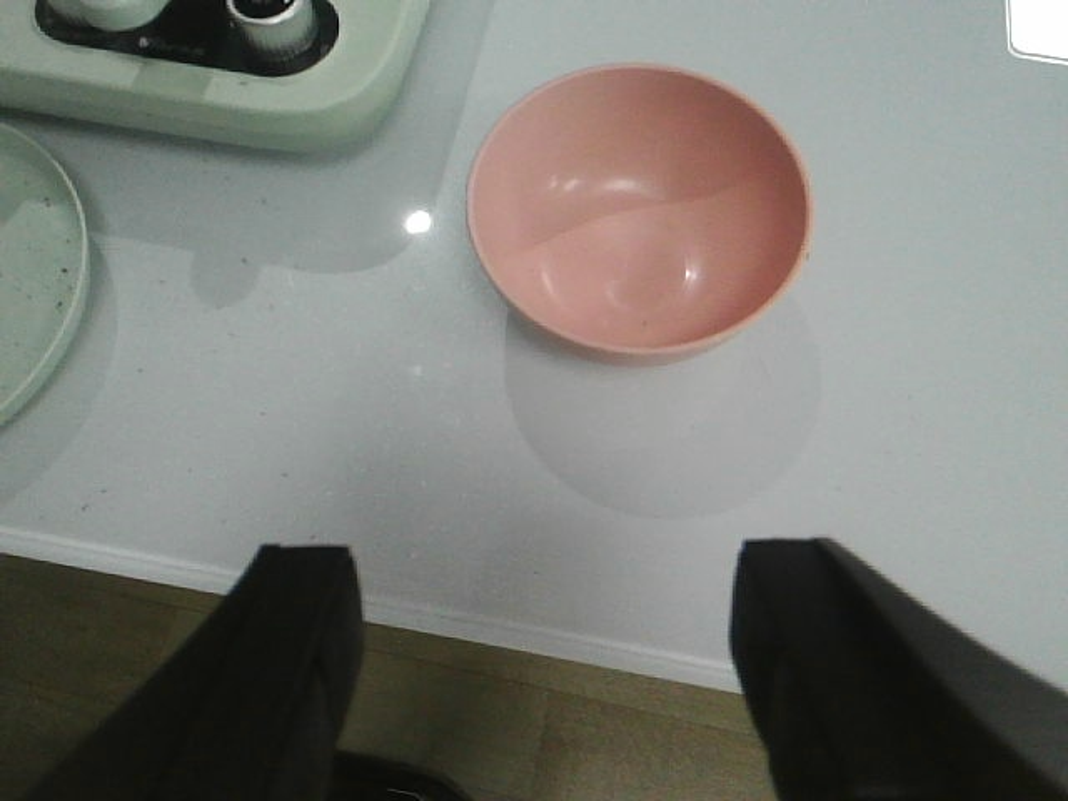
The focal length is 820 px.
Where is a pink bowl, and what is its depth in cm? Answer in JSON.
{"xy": [639, 216], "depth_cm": 36.4}
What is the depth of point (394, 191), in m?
0.396
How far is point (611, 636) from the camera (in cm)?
31.7
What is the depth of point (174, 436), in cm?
35.0
